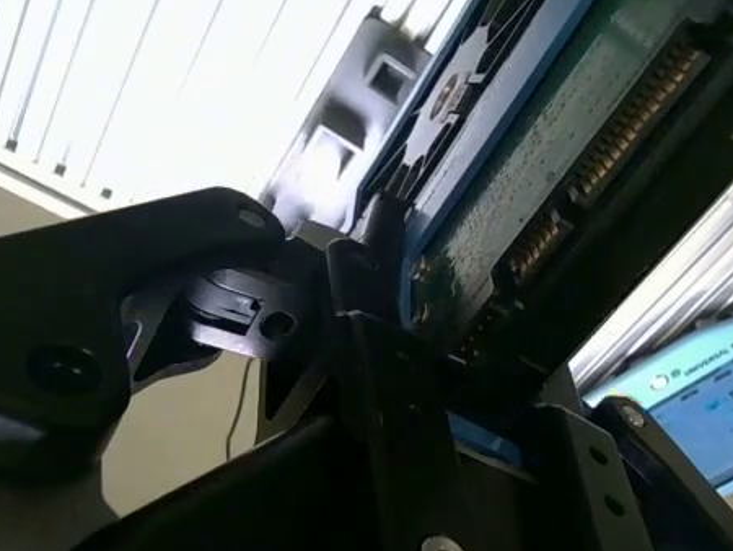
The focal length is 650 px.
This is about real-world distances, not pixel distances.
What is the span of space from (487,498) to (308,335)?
0.042 metres

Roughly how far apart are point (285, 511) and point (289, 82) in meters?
0.473

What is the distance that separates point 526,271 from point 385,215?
0.162ft

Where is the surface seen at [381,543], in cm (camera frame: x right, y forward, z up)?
(0.2, 6.5, -2.7)

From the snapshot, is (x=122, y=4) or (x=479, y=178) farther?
(x=122, y=4)

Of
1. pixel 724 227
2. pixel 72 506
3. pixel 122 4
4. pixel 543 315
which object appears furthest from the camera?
pixel 724 227

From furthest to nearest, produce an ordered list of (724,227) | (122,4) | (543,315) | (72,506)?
(724,227)
(122,4)
(543,315)
(72,506)

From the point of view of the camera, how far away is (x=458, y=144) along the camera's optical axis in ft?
0.440

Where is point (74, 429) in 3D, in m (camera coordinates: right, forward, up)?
(-0.029, 0.066, -0.015)

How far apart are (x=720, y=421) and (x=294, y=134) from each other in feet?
1.634

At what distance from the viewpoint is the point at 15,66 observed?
0.517 meters

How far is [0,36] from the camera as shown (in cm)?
50.5

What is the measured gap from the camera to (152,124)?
535 millimetres

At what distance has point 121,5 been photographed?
48.7 cm

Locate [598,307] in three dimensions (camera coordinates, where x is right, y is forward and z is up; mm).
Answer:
(37, 100, -5)

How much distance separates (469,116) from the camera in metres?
0.135

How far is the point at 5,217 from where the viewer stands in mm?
572

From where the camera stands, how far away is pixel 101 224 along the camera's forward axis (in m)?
0.094

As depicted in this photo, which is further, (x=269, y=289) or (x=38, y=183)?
(x=38, y=183)

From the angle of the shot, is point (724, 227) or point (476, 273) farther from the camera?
point (724, 227)

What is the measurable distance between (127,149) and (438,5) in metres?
0.279

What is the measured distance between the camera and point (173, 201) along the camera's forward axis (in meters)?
0.106

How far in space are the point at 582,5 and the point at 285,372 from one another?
8.0 centimetres
